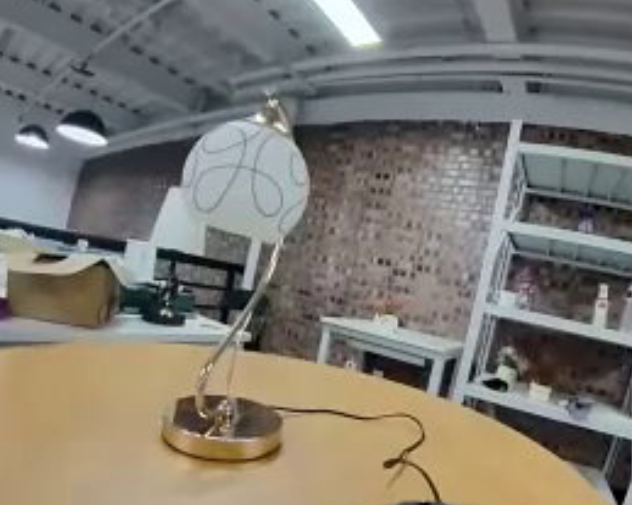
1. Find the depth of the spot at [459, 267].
approximately 7.8 feet
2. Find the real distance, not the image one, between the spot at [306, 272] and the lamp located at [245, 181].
approximately 9.2 feet
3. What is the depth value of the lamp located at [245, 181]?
approximately 1.2 feet
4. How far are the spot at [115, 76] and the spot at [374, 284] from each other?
approximately 12.1 feet
